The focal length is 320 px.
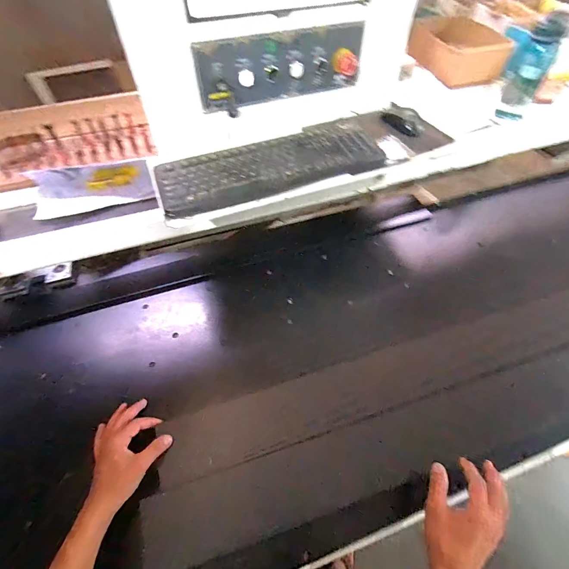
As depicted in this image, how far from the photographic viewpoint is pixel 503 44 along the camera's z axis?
4.117ft

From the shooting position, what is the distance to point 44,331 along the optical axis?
0.70 metres

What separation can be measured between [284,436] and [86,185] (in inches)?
28.46

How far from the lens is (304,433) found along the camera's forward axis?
539 mm

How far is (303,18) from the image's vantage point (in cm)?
66.7

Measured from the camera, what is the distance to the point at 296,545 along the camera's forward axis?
1.518ft

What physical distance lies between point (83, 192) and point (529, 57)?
129.2 cm

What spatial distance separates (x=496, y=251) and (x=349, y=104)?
1.738 feet

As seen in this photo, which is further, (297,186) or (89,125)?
(89,125)

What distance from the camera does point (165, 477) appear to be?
0.49 m

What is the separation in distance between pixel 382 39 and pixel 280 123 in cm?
30.7

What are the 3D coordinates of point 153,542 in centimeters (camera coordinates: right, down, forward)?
(-18.1, 35.7, 44.5)

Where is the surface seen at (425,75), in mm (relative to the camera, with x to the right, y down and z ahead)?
(477, -708, 1091)

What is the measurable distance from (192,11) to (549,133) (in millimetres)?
1104

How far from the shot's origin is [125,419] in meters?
0.53

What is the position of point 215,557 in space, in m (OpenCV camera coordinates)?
(-0.097, 0.381, 0.450)

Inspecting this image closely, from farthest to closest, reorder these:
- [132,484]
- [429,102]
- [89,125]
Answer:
[429,102] > [89,125] > [132,484]

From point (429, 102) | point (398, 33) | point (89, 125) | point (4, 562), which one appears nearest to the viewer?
point (4, 562)

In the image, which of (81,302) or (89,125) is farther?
(89,125)

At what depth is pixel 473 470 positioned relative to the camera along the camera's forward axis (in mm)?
441

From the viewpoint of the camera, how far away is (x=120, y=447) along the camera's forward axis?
0.48 m

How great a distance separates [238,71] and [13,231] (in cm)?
58.4

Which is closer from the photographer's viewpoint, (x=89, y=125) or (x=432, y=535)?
(x=432, y=535)
